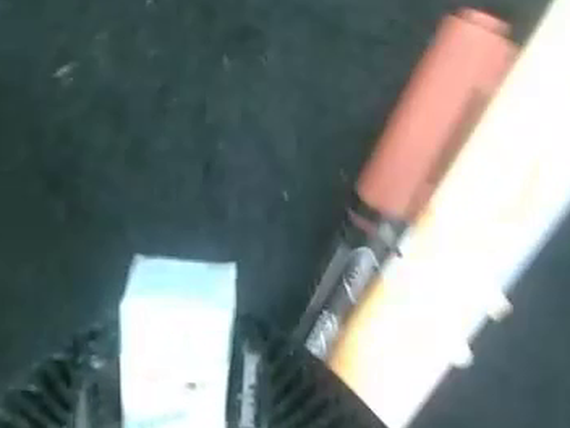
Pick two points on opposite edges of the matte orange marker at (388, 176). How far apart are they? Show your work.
Real size ≈ 1.3 cm
Opposite edges: (366, 164), (426, 198)
Apparent size = √((426 − 366)² + (198 − 164)²) = 69 px
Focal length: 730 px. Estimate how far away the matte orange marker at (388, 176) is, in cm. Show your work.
Depth = focal length × real size / apparent size = 730 × 1.3 / 69 = 13.8 cm
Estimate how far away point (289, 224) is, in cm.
16.2
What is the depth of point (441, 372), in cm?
16.4
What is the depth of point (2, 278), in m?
0.170
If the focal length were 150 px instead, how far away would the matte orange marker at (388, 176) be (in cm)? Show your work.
Depth = focal length × real size / apparent size = 150 × 1.3 / 69 = 2.8 cm
